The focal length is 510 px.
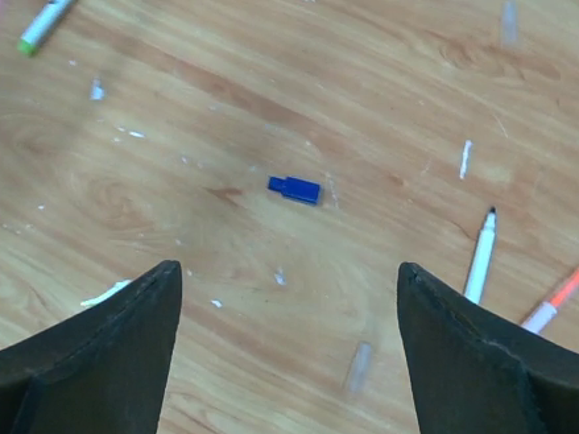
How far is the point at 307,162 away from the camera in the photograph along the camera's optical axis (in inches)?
13.33

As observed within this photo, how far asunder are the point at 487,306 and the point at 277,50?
0.218 metres

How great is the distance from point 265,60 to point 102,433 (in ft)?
0.981

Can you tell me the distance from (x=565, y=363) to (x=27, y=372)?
7.9 cm

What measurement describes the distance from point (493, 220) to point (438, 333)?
0.781ft

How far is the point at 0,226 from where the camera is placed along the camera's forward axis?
1.108ft

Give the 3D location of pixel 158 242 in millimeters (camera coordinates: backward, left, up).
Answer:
(-334, 85, -16)

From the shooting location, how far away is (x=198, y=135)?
1.126 feet

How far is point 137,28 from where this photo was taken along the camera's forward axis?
0.355 metres

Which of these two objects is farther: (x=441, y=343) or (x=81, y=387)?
(x=441, y=343)

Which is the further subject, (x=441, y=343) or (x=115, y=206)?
(x=115, y=206)

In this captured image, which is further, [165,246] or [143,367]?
[165,246]

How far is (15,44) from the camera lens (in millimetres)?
356

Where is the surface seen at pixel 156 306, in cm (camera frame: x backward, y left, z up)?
(-12.1, 3.1, -2.1)

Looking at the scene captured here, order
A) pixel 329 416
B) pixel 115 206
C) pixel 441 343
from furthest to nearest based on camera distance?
pixel 115 206 → pixel 329 416 → pixel 441 343

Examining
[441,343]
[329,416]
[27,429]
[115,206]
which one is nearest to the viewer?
[27,429]

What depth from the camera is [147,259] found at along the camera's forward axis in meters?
0.332

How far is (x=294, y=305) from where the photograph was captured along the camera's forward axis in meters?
0.326

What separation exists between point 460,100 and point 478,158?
4.1 cm

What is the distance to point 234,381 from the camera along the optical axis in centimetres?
32.0

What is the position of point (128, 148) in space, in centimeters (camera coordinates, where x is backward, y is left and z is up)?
(-34.3, 10.8, 4.6)

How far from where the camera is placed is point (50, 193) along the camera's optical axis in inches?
13.39

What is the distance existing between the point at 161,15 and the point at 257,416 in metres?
0.276
